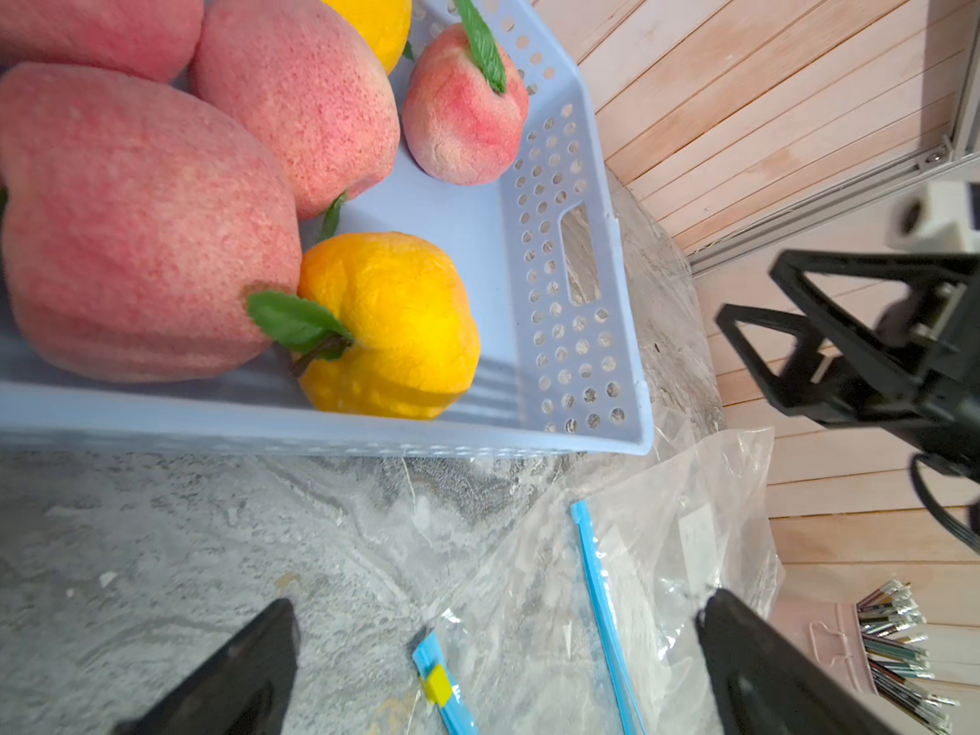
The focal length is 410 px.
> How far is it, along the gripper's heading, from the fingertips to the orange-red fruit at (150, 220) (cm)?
3.4 cm
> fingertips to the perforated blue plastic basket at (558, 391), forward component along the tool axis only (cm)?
16.6 cm
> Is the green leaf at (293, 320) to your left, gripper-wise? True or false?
true
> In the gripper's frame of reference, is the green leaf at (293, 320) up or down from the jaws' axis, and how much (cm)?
4.7 cm up
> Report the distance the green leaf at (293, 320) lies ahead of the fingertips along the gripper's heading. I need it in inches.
2.1 in
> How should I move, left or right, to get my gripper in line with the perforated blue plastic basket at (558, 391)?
right
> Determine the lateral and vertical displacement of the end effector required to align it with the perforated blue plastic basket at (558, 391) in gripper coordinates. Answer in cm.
3.6 cm right and 3.8 cm down
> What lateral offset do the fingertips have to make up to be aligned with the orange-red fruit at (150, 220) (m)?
0.078 m left
